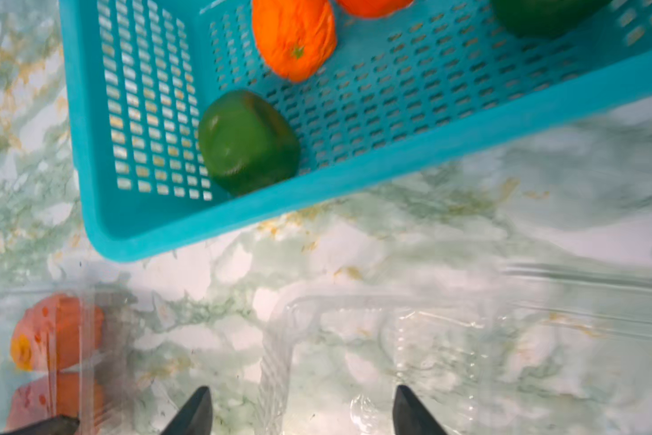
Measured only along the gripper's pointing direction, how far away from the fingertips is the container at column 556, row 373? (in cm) 6.7 cm
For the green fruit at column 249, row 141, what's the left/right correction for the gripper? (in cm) Left by 3.0 cm
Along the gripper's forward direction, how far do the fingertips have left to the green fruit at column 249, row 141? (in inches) 5.4 in
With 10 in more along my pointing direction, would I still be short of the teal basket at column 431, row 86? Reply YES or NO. NO
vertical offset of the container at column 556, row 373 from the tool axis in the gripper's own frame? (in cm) Down by 6.7 cm
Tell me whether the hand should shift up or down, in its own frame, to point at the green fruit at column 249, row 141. Up
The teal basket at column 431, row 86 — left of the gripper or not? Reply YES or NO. NO
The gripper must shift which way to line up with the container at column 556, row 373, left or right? Right
